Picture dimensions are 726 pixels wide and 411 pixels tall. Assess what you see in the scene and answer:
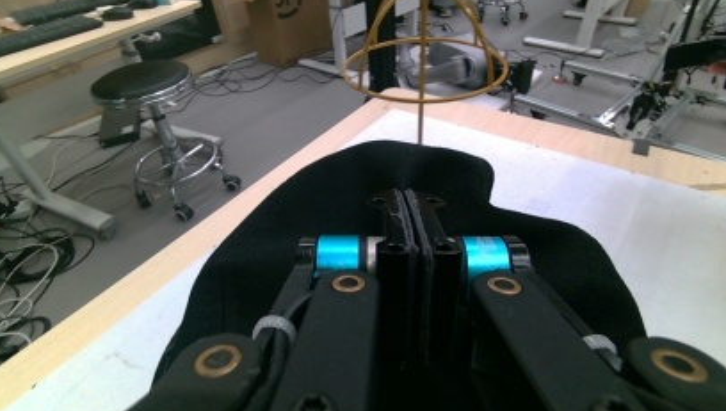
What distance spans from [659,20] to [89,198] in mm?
3576

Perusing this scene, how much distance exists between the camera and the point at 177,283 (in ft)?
1.367

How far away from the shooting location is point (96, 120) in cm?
209.1

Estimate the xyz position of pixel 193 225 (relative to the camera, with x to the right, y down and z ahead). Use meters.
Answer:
(-0.617, 0.071, 1.396)

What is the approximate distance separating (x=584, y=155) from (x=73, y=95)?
5.937 feet

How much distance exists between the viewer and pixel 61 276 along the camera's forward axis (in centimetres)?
124.9

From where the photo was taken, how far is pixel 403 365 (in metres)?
0.086

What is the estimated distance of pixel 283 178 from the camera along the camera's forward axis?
0.576 meters

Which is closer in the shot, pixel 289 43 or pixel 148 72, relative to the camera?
pixel 148 72

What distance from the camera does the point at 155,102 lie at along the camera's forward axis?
4.014 ft

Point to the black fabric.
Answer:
(540, 232)

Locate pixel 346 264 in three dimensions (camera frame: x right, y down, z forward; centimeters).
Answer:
(-0.4, 1.3, 8.7)

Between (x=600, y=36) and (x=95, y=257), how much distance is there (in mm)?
3067

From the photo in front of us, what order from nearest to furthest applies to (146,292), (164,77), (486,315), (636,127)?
(486,315) < (146,292) < (164,77) < (636,127)

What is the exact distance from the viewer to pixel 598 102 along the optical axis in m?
1.856

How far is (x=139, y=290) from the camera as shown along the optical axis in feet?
1.357

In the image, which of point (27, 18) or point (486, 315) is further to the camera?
point (27, 18)

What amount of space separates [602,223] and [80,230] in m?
1.636
